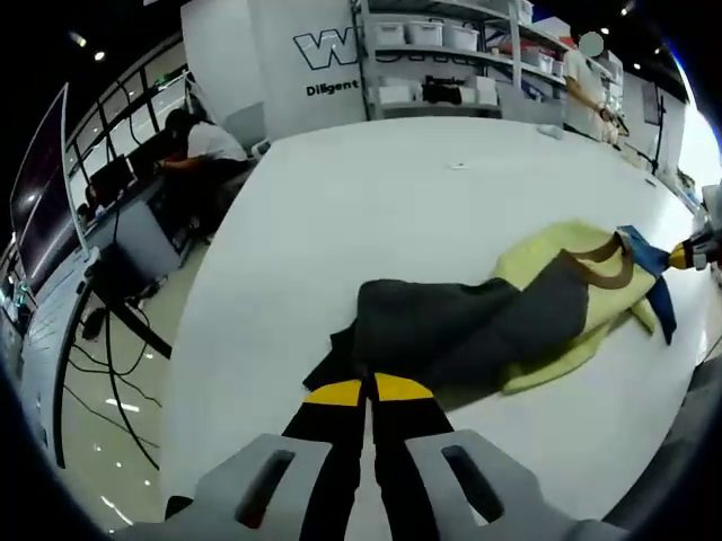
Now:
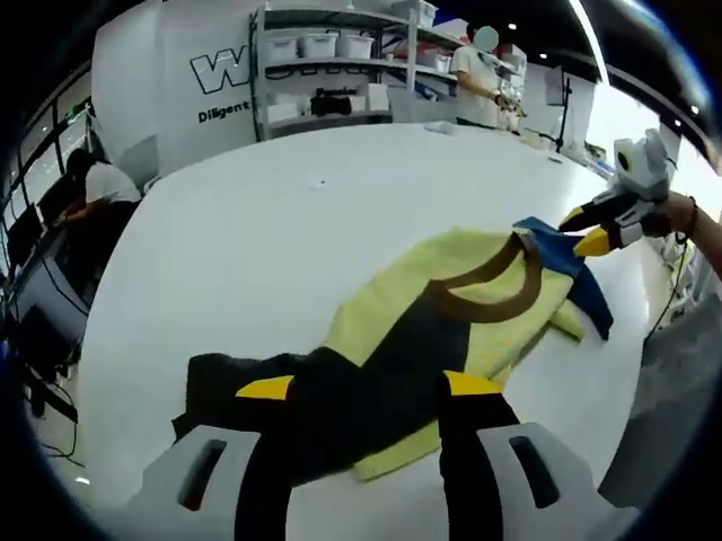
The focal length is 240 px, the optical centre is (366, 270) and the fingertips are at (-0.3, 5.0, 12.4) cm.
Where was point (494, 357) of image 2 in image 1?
[601, 314]
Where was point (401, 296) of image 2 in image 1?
[542, 256]
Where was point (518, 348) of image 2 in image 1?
[613, 315]
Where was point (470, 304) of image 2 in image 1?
[589, 271]
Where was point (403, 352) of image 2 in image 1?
[547, 290]
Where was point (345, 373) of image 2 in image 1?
[510, 299]
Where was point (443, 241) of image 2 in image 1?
[569, 226]
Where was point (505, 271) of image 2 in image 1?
[609, 259]
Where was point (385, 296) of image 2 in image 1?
[532, 252]
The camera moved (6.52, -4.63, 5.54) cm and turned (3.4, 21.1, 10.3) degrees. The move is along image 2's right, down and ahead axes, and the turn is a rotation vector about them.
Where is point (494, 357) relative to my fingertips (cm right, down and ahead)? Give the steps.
In image 1: (601, 314)
Lens distortion: too large to triangulate
Depth ~ 15.1 cm
Right of the camera ~ 9.5 cm
Down from the camera ~ 6.5 cm
From the fingertips = (right, down, depth) - fingertips = (9.5, 6.5, 15.1) - (-0.3, 5.0, 12.4) = (9.8, 1.5, 2.7) cm
Would the fingertips close on that exact spot? no
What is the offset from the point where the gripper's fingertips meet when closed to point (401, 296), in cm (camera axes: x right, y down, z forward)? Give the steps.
In image 1: (542, 256)
Lens distortion: too large to triangulate
Depth ~ 19.4 cm
Right of the camera = (x - centre x) * depth / focal length = (401 - 366) * 19.4 / 240 = 2.8 cm
Down from the camera = (y - centre y) * depth / focal length = (296 - 270) * 19.4 / 240 = 2.1 cm
From the fingertips = (right, down, depth) - fingertips = (2.8, 2.1, 19.4) - (-0.3, 5.0, 12.4) = (3.1, -2.9, 7.0) cm
Would the fingertips close on that exact spot? no
